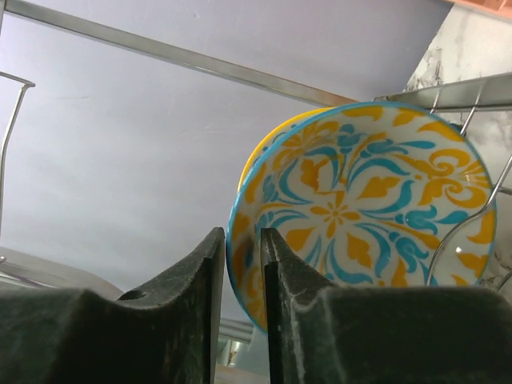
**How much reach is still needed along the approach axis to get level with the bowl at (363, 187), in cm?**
2.9cm

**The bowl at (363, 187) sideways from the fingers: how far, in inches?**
Right 2.6in

